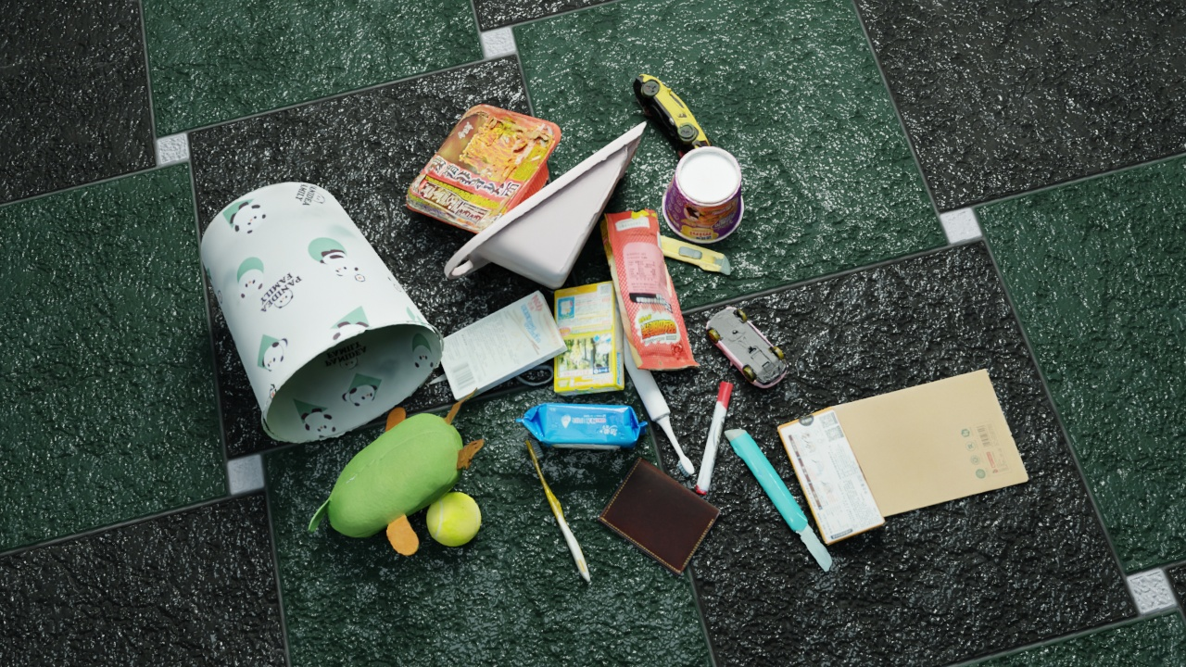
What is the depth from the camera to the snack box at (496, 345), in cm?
109.3
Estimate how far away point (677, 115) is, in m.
1.151
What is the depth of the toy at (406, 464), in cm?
102.6
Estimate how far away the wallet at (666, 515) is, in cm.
104.8
